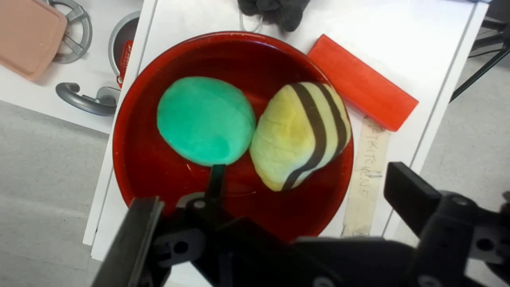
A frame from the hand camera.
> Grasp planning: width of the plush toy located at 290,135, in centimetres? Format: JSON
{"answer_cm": 5.1}
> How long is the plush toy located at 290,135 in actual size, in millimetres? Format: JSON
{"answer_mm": 71}
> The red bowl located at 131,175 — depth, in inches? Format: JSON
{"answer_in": 7.6}
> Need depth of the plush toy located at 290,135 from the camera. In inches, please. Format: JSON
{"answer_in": 6.5}
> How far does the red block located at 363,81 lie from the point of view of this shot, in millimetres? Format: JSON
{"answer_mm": 225}
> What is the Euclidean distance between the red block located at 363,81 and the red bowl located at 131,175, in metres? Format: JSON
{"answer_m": 0.181}
